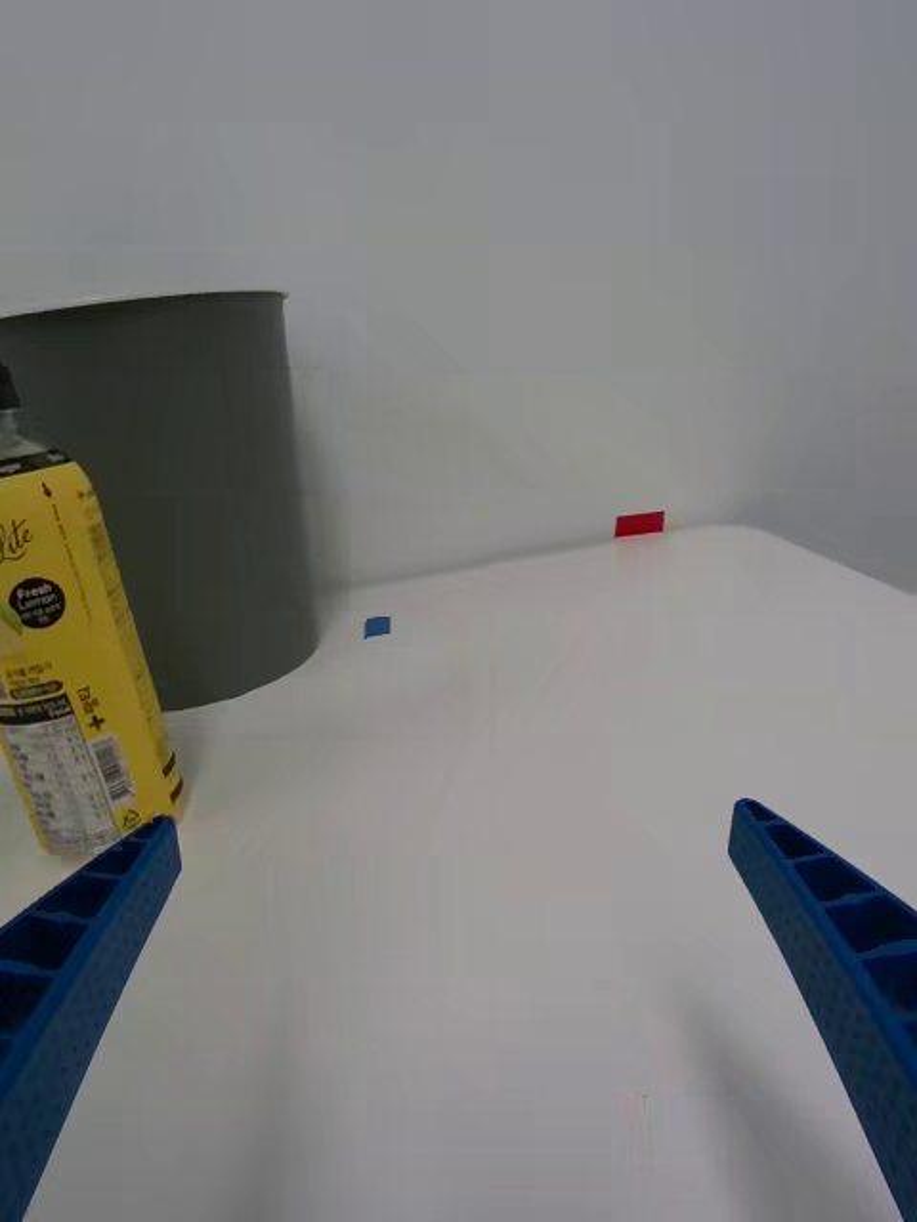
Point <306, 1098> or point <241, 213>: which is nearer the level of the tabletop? Point <306, 1098>.
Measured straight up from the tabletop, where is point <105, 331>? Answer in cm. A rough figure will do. 21cm.
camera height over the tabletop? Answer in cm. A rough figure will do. 19cm.
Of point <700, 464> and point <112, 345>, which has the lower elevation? Point <700, 464>.
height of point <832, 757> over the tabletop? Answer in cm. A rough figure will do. 0cm.
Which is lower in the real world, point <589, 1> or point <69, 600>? Point <69, 600>.
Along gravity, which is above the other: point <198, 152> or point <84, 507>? Point <198, 152>.
